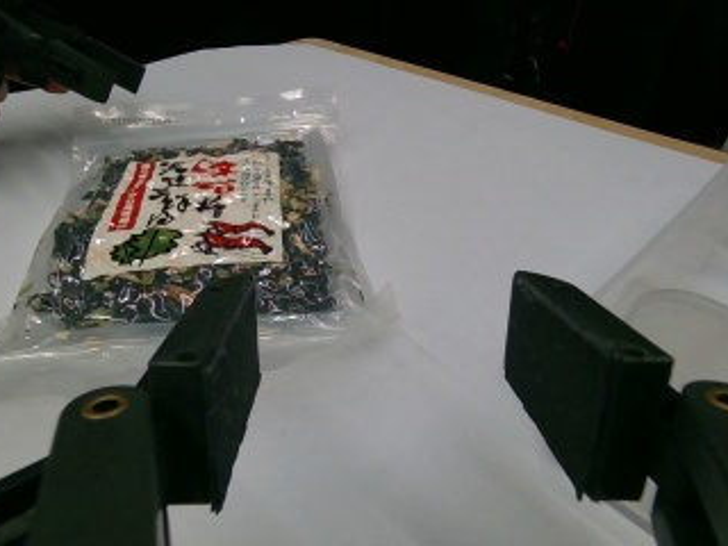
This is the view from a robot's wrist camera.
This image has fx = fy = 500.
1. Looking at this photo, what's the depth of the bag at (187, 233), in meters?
0.260 meters.
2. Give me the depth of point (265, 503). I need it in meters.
0.168 meters.
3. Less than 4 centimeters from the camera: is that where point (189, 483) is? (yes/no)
No.
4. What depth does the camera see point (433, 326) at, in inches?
9.3 inches.
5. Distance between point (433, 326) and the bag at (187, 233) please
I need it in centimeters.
13.7 centimeters.
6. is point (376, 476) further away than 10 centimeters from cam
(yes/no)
Yes.
